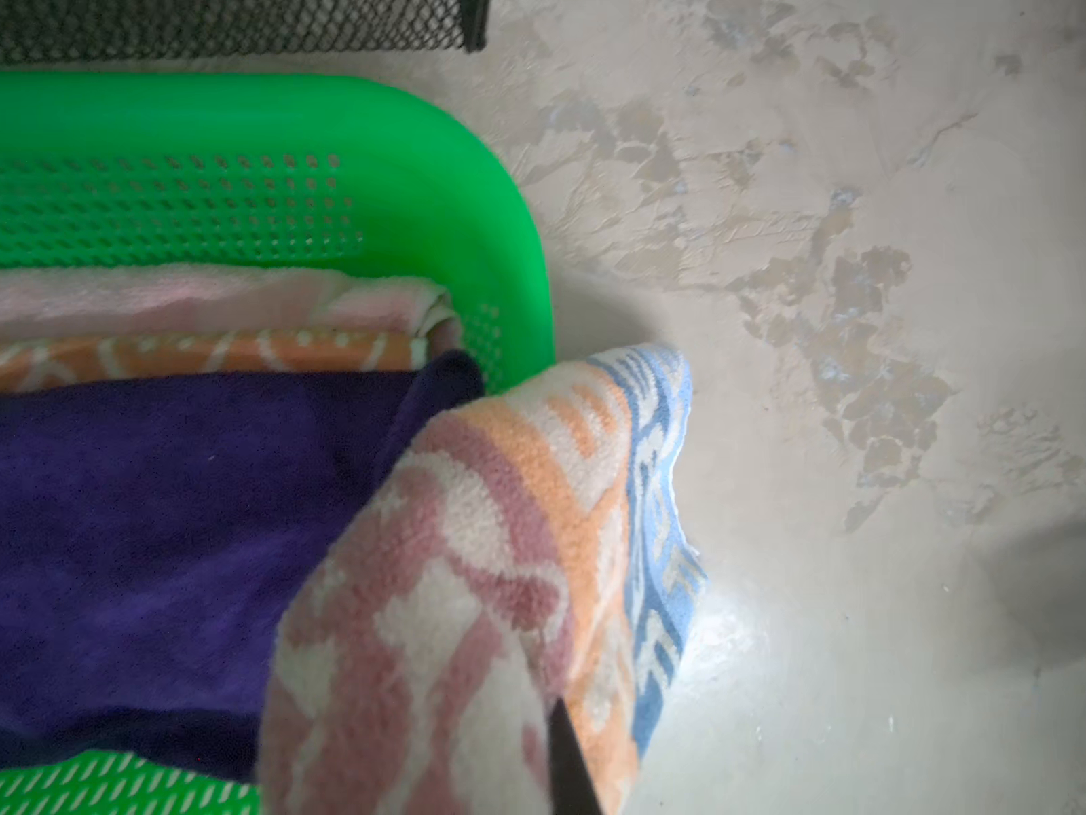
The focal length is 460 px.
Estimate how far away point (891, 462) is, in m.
0.299
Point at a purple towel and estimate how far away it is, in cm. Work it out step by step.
Pixel: (115, 521)
Endpoints: (180, 377), (191, 768)
Apparent size = sqrt((191 - 180)^2 + (768 - 377)^2) = 391 px
Real size ≈ 15.5 cm
Depth = focal length * real size / apparent size = 460 * 15.5 / 391 = 18.2 cm
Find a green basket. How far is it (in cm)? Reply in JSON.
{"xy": [42, 168], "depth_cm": 14.6}
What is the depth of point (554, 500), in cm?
9.0
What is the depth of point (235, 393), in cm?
17.5
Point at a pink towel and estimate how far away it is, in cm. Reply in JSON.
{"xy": [182, 298], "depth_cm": 19.7}
